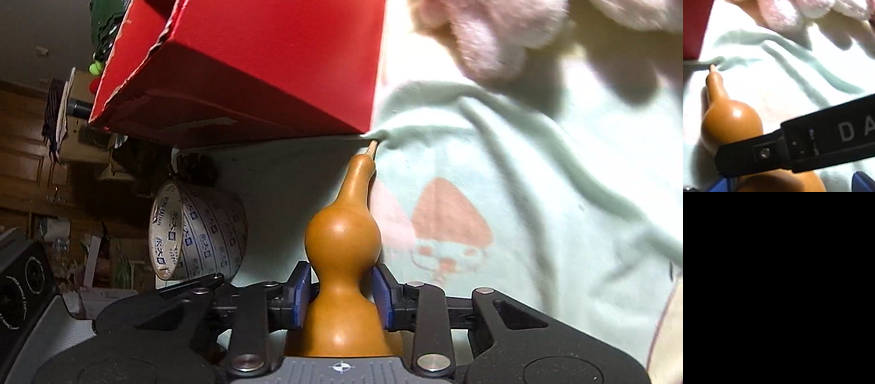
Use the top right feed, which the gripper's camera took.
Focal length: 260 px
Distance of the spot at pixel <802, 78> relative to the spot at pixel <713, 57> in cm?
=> 7.7 cm
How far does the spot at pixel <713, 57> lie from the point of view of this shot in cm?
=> 20.6 cm
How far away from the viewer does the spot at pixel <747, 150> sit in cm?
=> 11.2 cm
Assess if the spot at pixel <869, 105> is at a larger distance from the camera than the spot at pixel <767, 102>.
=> no
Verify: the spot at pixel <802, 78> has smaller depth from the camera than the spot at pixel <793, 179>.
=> no
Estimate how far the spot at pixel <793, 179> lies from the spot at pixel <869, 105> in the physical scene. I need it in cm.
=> 6.7 cm
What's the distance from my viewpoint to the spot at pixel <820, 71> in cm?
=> 24.0 cm
